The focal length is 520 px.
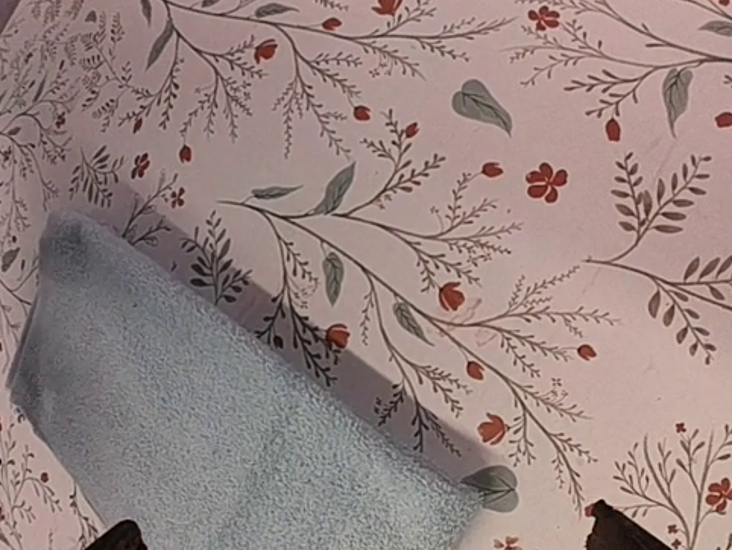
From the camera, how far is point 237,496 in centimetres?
21.5

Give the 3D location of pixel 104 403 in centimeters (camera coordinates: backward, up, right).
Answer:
(-26.0, -7.2, -14.8)

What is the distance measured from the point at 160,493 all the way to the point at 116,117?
24.4cm

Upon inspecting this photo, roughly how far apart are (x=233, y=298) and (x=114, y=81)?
206 mm

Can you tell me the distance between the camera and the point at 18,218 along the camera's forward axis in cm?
35.5

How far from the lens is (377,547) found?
0.620ft

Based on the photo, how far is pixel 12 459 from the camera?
0.32 meters

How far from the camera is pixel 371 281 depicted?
22.2cm

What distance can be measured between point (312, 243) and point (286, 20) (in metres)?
0.14

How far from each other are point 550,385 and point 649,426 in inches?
1.67

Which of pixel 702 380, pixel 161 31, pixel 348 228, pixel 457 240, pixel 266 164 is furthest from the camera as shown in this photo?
pixel 161 31

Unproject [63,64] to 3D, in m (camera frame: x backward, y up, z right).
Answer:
(-0.368, 0.182, -0.260)

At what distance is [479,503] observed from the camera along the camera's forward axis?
188 millimetres

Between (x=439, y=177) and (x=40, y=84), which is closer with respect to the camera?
(x=439, y=177)

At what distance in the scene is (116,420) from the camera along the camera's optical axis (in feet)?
0.83

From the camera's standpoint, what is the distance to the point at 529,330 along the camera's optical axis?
7.59 inches

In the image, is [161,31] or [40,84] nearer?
[161,31]

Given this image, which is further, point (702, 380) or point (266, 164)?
point (266, 164)

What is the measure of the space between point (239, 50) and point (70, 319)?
0.624 ft

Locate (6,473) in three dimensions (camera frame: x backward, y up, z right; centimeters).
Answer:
(-32.3, -15.6, -28.6)

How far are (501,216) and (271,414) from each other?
0.13 metres

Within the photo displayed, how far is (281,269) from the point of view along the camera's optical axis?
0.793ft

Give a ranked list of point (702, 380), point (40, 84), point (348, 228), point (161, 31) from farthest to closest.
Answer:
point (40, 84) > point (161, 31) > point (348, 228) > point (702, 380)
